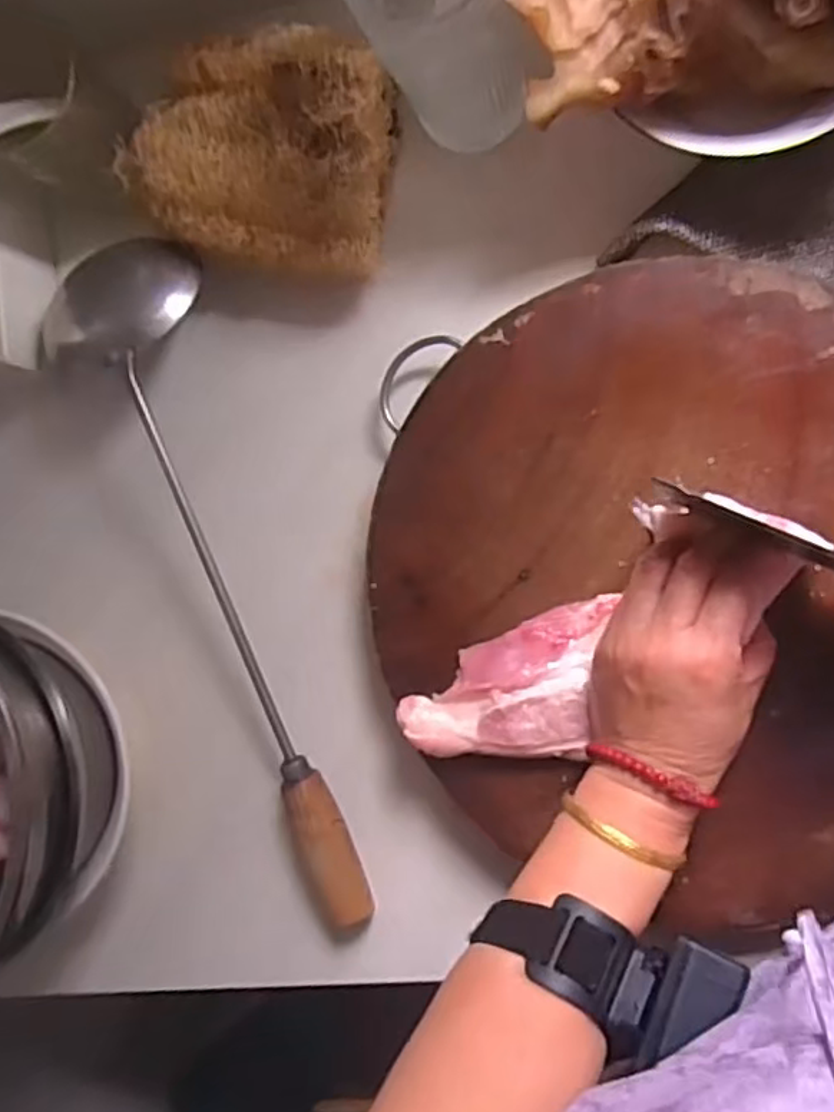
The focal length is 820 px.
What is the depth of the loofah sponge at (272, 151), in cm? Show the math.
Edges: (116, 157), (396, 157)
Physical size ≈ 15.6 cm
Size in the image = 396 - 116 = 280 px
Distance = focal length * physical size / size in the image = 820 * 15.6 / 280 = 45.7 cm
